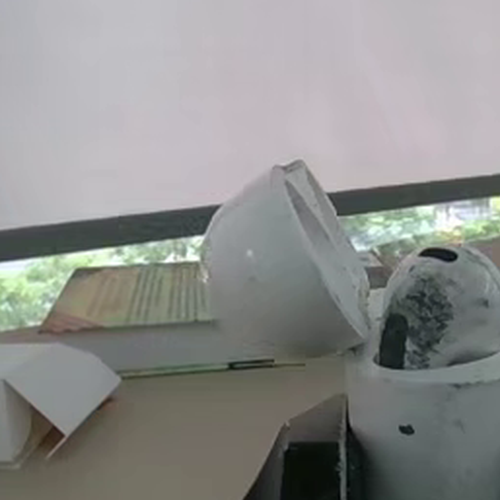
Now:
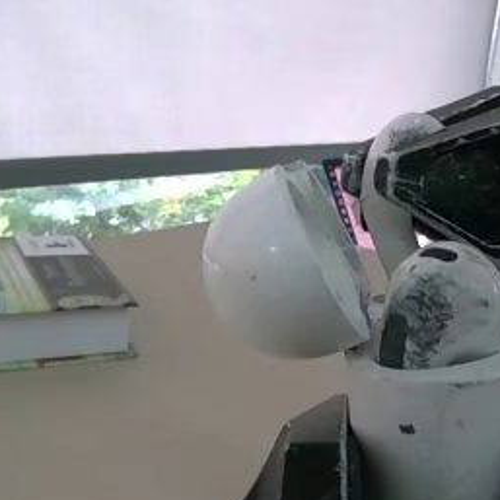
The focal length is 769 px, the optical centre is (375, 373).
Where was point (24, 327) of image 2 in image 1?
hidden
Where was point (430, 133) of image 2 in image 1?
moved
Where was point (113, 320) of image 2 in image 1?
hidden
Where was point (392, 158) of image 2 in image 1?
moved
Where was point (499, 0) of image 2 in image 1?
out of view
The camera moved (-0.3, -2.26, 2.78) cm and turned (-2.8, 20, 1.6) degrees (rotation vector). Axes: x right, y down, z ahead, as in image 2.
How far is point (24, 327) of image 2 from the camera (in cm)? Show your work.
Same point in image 1: hidden, so can't triangulate
Depth by eye: about 40.6 cm
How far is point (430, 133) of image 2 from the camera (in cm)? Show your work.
Same point in image 1: it moved, so can't triangulate
Depth by eye: about 9.9 cm
